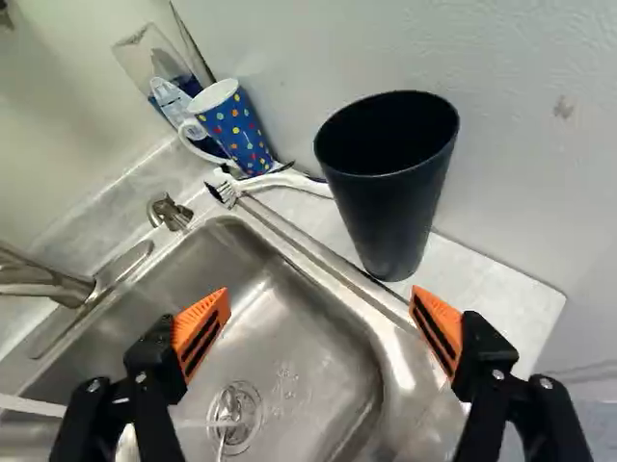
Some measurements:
Of the two, the white-handled brush at (x=280, y=180) and the tall black cup at (x=389, y=192), the one nearest the camera is the tall black cup.
Of the two, the blue dotted mug at (x=231, y=125) and the wall at (x=521, y=125), the one nearest the camera is the wall.
Of the two, the point at (x=352, y=386) and the point at (x=468, y=259), the one nearest the camera is the point at (x=468, y=259).
Of the two, the point at (x=262, y=443) and the point at (x=568, y=299), the one nearest the camera is the point at (x=568, y=299).
Of the two, the point at (x=323, y=98) and the point at (x=414, y=61), the one nearest the camera is the point at (x=414, y=61).
The point at (x=245, y=61) has a depth from the camera of 12.2 inches.
Measured in 3D, the distance from the white-handled brush at (x=280, y=180) to the blue dotted mug at (x=231, y=125) is 4.3 inches.
